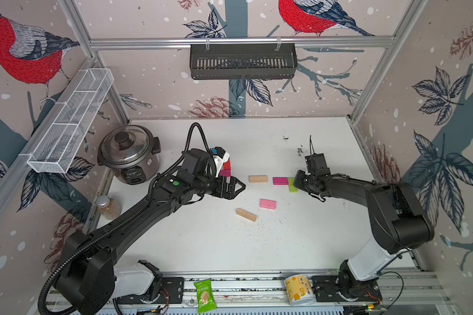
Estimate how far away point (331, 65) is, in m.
1.060
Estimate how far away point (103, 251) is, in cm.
41.9
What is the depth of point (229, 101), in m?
1.209
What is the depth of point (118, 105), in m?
1.186
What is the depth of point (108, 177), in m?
1.078
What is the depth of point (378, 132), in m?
1.091
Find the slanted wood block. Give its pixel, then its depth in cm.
(241, 213), 90.6 cm
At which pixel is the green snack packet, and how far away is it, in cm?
(203, 288), 74.0 cm
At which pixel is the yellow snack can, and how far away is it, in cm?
(300, 291), 68.6 cm
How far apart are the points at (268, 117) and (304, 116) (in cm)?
19.5
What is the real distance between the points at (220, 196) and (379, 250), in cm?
40.1
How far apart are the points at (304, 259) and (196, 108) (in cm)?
83.1
